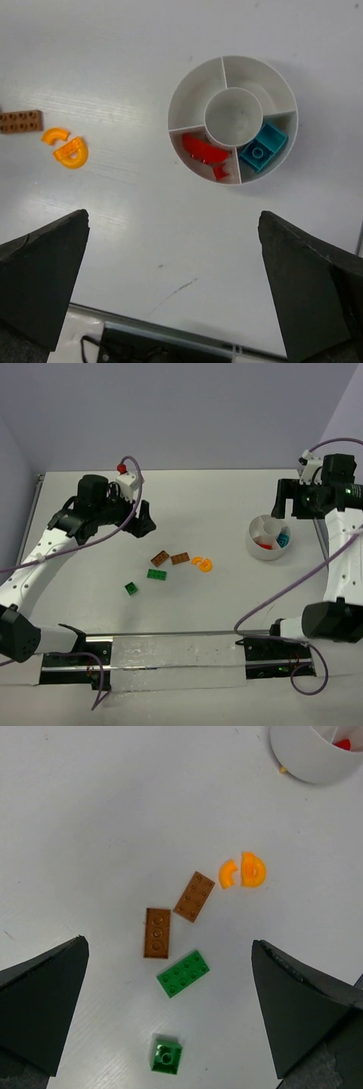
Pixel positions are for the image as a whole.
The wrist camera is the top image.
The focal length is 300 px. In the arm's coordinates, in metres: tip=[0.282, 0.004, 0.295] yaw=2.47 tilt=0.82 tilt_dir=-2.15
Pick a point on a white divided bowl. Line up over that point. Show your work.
White divided bowl: at (252, 75)
Where the gripper would land: (201, 181)
Offset right in the picture ≈ 0.067 m
Offset up in the picture ≈ 0.138 m
Picture right, in the arm's axes = (cos(yaw), sin(yaw)) = (cos(2.47), sin(2.47)) = (-0.783, 0.622)
Picture up, in the arm's axes = (-sin(yaw), cos(yaw)) = (-0.622, -0.783)
Move = offset right × picture right + offset up × picture up = 0.067 × (-0.783, 0.622) + 0.138 × (-0.622, -0.783) = (-0.138, -0.066) m
New position = tip + move = (0.282, 0.004) + (-0.138, -0.066) = (0.144, -0.062) m
Distance to move = √((-0.138)² + (-0.066)²) = 0.153 m
Already lined up (within 0.02 m)? 0.153 ≥ 0.02, so no
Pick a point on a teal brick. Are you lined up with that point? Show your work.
Teal brick: at (264, 147)
Where the gripper would land: (201, 181)
Offset right in the picture ≈ 0.079 m
Offset up in the picture ≈ 0.046 m
Picture right, in the arm's axes = (cos(yaw), sin(yaw)) = (cos(2.47), sin(2.47)) = (-0.783, 0.622)
Picture up, in the arm's axes = (-sin(yaw), cos(yaw)) = (-0.622, -0.783)
Move = offset right × picture right + offset up × picture up = 0.079 × (-0.783, 0.622) + 0.046 × (-0.622, -0.783) = (-0.090, 0.013) m
New position = tip + move = (0.282, 0.004) + (-0.090, 0.013) = (0.192, 0.017) m
Distance to move = √((-0.090)² + 0.013²) = 0.091 m
Lined up (within 0.02 m)? 0.091 ≥ 0.02, so no
